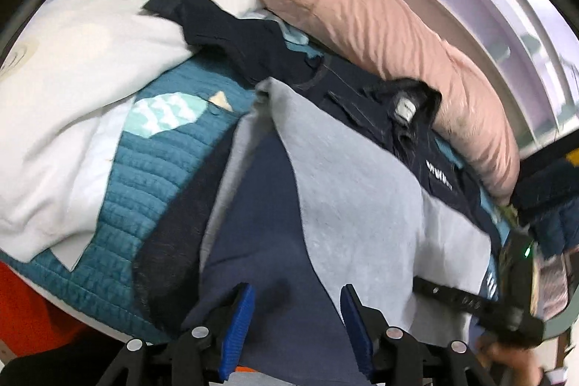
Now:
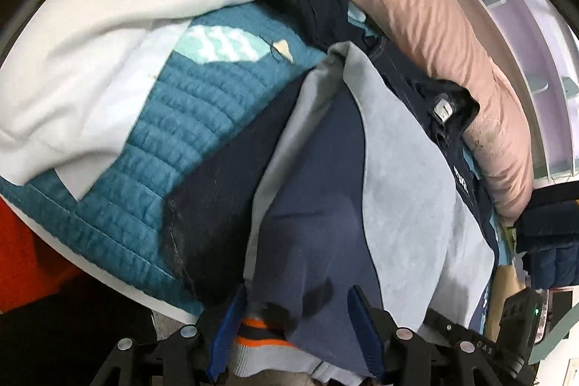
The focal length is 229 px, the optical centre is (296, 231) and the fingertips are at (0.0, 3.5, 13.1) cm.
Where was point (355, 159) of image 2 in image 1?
[287, 194]
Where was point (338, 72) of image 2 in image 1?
[266, 111]
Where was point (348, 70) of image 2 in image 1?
[273, 107]
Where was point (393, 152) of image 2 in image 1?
[331, 175]
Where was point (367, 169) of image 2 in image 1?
[302, 200]
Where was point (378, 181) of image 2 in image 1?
[318, 208]
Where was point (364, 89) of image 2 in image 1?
[288, 122]
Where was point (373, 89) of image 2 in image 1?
[299, 119]
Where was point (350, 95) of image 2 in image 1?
[276, 133]
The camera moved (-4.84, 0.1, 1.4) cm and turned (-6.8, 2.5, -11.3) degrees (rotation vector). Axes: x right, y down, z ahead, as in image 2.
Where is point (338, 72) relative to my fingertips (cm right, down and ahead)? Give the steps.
Match in image 1: (266, 111)
Lens distortion: too large to triangulate
Depth ≈ 16.1 cm
Right of the camera ≈ 3.6 cm
Down from the camera ≈ -13.9 cm
From the fingertips = (right, down, depth) − fingertips = (3.6, -13.9, 16.1) − (0.0, 3.5, 13.1) = (3.6, -17.4, 3.0) cm
Between the fingers? no
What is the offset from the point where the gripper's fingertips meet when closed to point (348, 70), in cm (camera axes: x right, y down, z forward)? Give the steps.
Match in image 1: (273, 107)
Lens distortion: too large to triangulate
Depth ≈ 14.5 cm
Right of the camera ≈ 4.1 cm
Down from the camera ≈ -12.8 cm
From the fingertips = (right, down, depth) − fingertips = (4.1, -12.8, 14.5) − (0.0, 3.5, 13.1) = (4.1, -16.3, 1.4) cm
Between the fingers? no
